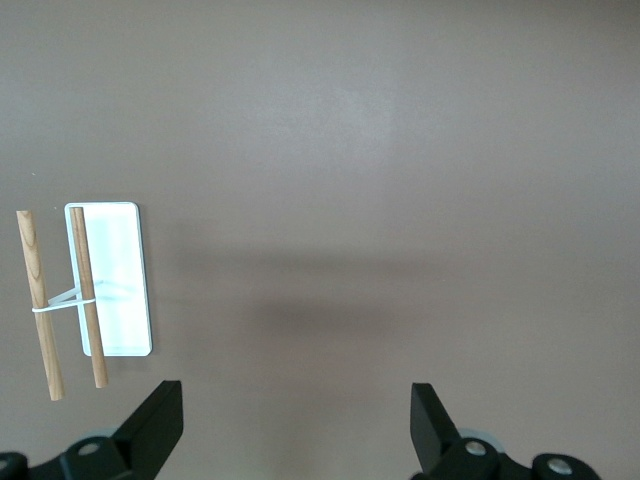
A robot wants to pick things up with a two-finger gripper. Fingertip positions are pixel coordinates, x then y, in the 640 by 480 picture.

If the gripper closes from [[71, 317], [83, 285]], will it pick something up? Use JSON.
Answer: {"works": false, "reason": "finger_hits_object"}

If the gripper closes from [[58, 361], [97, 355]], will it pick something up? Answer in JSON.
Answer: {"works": false, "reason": "off_balance"}

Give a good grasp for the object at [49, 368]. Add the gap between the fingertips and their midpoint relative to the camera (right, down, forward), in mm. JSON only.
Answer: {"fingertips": [[74, 283], [79, 319]], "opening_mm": 48, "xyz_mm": [-311, 73, 486]}

